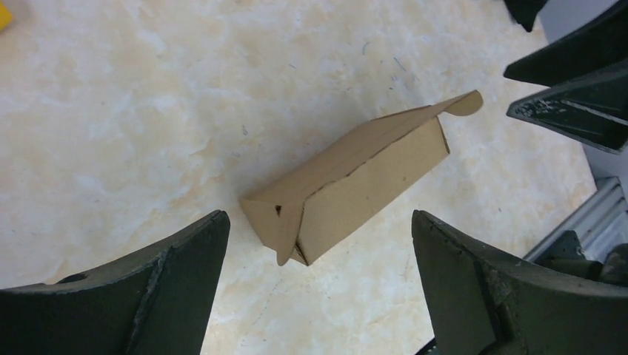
Distance from the fingertips to the paper box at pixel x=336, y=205: 91 millimetres.
